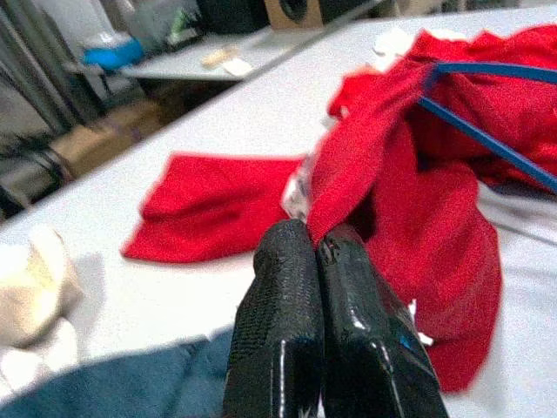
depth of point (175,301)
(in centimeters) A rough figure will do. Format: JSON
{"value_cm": 33}

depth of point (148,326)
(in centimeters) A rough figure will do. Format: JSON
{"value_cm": 32}

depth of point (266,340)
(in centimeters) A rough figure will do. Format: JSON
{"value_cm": 6}

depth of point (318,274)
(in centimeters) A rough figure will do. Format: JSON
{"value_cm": 7}

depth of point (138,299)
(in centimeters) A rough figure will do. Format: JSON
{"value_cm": 35}

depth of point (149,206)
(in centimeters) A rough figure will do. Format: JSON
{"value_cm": 42}

